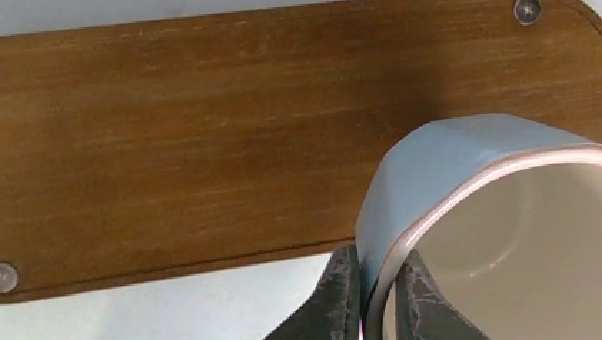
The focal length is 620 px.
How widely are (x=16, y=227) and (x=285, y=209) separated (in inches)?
4.00

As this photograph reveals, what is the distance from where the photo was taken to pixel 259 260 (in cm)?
25.7

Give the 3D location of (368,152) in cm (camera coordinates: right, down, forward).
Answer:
(2.8, -0.7, 25.2)

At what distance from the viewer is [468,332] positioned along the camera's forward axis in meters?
0.09

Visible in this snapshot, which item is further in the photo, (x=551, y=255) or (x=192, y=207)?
(x=192, y=207)

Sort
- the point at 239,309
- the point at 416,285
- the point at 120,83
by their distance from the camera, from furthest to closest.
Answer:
1. the point at 239,309
2. the point at 120,83
3. the point at 416,285

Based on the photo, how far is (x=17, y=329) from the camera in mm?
287

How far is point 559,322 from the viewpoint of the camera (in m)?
0.17

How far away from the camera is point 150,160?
0.817 feet

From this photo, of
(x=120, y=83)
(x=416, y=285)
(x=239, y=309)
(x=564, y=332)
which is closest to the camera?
(x=416, y=285)

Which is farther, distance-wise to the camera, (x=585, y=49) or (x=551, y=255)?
(x=585, y=49)

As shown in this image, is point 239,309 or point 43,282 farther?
point 239,309

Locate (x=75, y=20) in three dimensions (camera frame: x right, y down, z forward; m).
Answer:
(-0.089, -0.060, 0.264)

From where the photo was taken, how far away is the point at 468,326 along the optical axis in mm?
91

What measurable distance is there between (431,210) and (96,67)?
16.8cm

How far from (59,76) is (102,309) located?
10.7 centimetres

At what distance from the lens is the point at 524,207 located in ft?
0.63

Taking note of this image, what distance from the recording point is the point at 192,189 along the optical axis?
0.25m

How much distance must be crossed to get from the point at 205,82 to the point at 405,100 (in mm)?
79

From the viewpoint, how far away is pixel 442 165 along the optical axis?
5.37 inches

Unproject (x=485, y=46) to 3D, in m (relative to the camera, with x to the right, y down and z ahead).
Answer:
(0.076, -0.051, 0.246)

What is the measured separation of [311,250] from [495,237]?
87mm

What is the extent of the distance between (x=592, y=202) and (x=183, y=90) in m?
0.15
